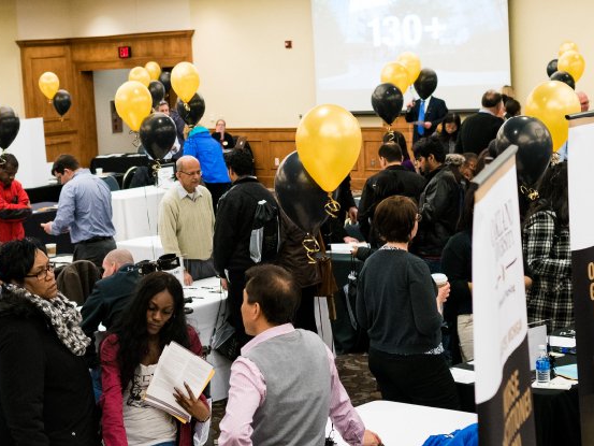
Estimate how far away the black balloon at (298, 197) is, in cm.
634.0
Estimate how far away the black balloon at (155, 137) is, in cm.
1029.7
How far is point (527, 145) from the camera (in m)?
6.363
